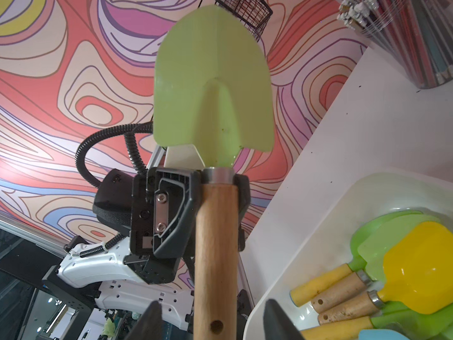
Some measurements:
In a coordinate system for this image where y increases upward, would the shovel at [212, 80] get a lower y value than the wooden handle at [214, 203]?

no

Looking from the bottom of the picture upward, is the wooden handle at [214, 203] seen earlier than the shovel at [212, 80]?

yes

